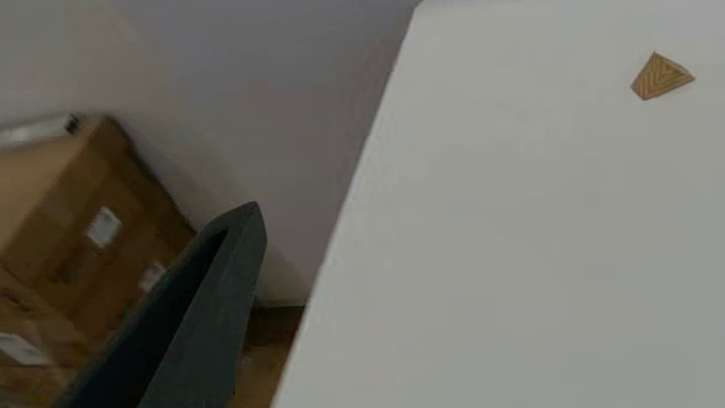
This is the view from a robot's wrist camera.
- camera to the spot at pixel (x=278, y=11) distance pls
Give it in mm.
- Around 853 millimeters.
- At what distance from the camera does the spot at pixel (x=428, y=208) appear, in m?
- Around 0.509 meters.
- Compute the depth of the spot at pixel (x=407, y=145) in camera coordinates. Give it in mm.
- Around 575 millimeters.
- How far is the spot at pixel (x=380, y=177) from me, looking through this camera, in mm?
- Around 555 millimeters.
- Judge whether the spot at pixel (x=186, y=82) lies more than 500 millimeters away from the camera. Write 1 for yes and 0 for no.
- 1
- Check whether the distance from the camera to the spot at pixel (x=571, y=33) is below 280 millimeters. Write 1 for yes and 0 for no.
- 0
